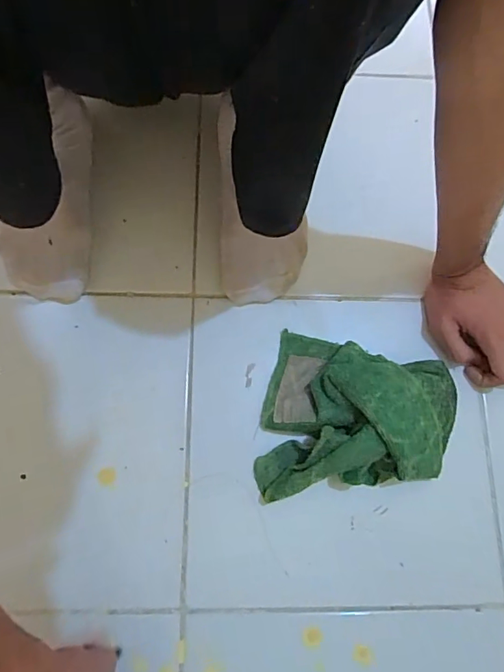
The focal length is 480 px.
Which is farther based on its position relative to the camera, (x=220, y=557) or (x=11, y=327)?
(x=11, y=327)

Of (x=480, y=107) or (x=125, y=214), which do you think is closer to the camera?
(x=480, y=107)

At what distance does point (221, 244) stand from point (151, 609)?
355mm

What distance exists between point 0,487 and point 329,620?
326 millimetres

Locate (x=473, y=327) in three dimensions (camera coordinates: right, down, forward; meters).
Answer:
(0.217, -0.008, 0.471)

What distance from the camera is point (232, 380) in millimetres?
486

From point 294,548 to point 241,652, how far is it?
9.8 cm

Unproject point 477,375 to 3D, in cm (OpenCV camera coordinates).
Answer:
(22.8, 4.0, 48.4)

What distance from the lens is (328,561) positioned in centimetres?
44.6

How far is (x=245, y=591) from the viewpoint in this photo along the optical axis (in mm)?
435

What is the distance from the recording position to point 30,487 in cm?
44.8

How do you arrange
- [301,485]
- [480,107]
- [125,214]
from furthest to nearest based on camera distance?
[125,214], [301,485], [480,107]

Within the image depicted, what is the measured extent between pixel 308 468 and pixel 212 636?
0.558 ft

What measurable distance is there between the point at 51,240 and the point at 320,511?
37.8cm

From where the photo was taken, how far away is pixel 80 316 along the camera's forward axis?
497 millimetres

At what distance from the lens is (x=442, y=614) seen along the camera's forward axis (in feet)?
1.426

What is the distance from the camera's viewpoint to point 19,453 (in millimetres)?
457

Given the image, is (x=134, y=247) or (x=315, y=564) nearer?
(x=315, y=564)

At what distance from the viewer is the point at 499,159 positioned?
1.102 ft

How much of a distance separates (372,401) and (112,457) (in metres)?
0.251

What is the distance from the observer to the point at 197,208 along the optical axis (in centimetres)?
53.0

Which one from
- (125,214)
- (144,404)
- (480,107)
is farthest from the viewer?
(125,214)

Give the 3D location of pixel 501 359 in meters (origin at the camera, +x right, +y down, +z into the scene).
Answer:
(0.242, 0.022, 0.466)
